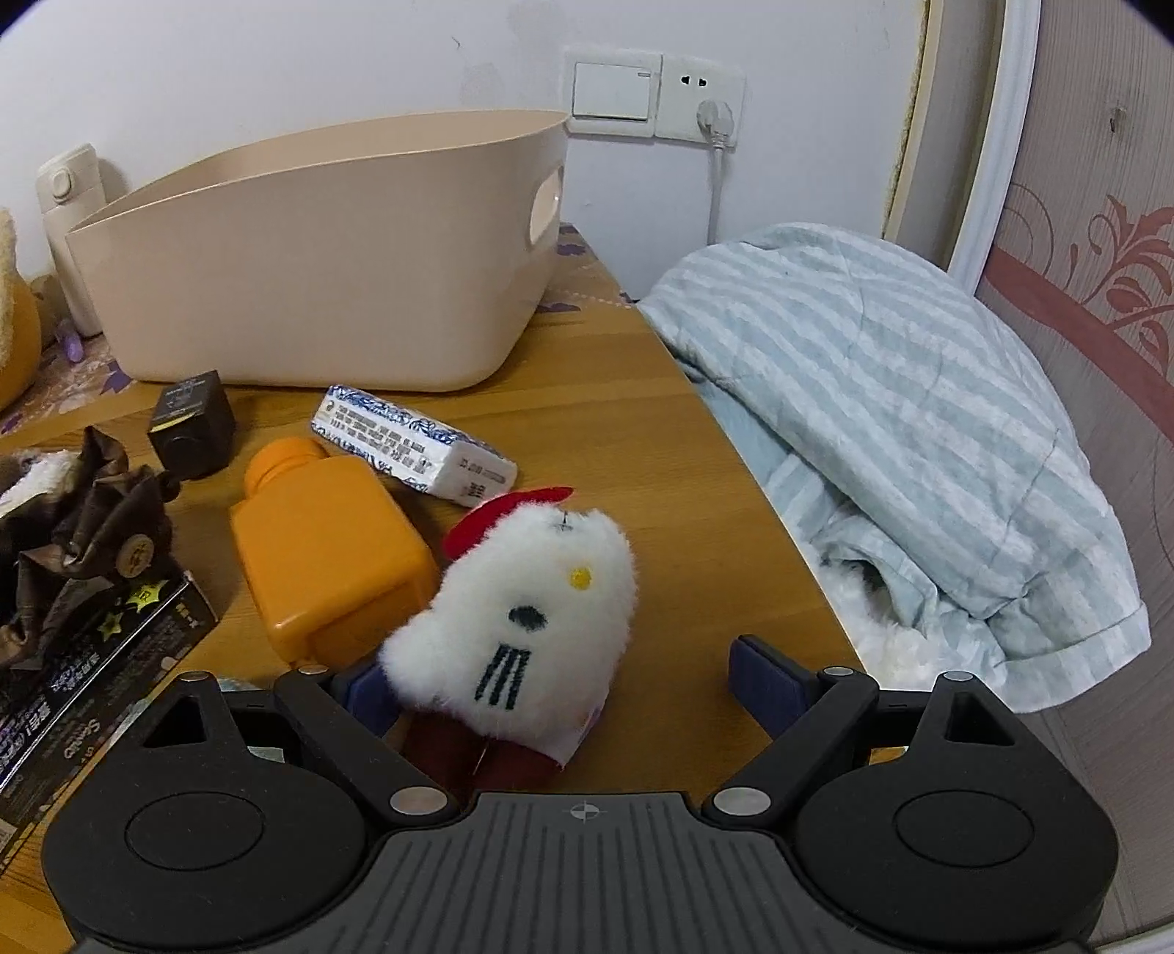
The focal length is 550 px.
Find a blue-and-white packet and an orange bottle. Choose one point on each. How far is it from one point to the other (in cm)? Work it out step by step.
Blue-and-white packet: pixel (415, 448), depth ≈ 16.5 cm
Orange bottle: pixel (331, 558), depth ≈ 13.7 cm
Gap across the image ≈ 3.6 cm
Depth gap = 16.5 - 13.7 = 2.8 cm
Distance = sqrt(gap across the image^2 + depth gap^2) = sqrt(3.6^2 + 2.8^2) = 4.6 cm
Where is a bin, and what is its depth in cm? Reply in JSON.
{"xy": [331, 257], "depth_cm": 18.6}
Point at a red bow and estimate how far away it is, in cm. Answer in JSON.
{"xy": [491, 519], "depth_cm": 14.6}
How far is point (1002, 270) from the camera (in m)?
0.396
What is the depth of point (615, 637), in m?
0.126
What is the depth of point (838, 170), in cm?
46.0
